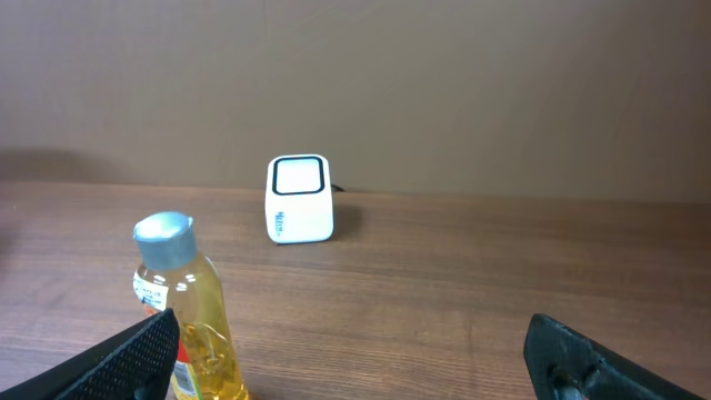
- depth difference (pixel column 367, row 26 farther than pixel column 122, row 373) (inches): 17.9
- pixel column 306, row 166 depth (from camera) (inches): 20.7
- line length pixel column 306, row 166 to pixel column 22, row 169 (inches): 25.1
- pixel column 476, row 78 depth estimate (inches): 21.2
